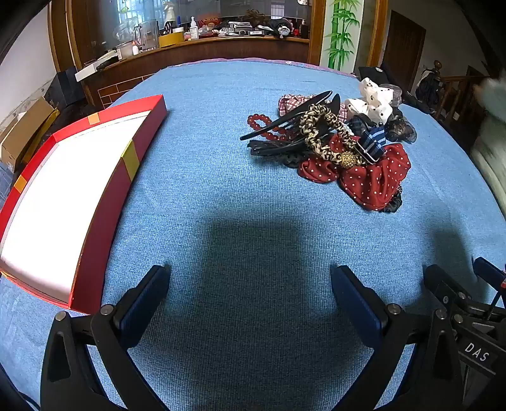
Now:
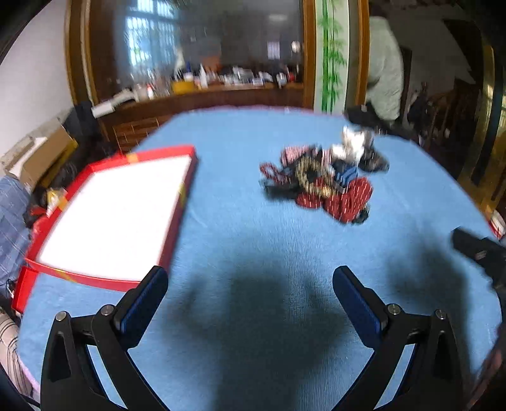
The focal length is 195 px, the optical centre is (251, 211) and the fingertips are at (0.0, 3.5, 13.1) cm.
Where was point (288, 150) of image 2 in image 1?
[288, 96]
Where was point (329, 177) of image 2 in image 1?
[350, 137]
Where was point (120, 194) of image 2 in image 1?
[71, 166]
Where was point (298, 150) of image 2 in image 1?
[302, 96]
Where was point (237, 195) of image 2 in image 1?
[212, 158]
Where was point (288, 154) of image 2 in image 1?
[288, 100]
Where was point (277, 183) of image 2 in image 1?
[271, 140]
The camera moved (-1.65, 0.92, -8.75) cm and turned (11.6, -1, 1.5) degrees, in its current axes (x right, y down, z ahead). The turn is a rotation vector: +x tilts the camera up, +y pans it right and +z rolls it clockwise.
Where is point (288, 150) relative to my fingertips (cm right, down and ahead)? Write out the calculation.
In image 1: (288, 96)
Lens distortion: too large to triangulate
Depth by eye ~ 31.0 cm
Right of the camera ~ 6.2 cm
Down from the camera ~ -10.1 cm
From the fingertips = (right, down, depth) - fingertips = (6.2, -10.1, 31.0) - (0.0, 3.5, 13.1) = (6.2, -13.6, 17.9) cm
Between the fingers? no
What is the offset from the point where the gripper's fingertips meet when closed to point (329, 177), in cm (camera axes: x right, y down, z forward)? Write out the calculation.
In image 1: (350, 137)
Lens distortion: too large to triangulate
Depth by eye ~ 22.9 cm
Right of the camera ~ 9.9 cm
Down from the camera ~ -4.3 cm
From the fingertips = (right, down, depth) - fingertips = (9.9, -4.3, 22.9) - (0.0, 3.5, 13.1) = (9.9, -7.8, 9.8) cm
Between the fingers? no
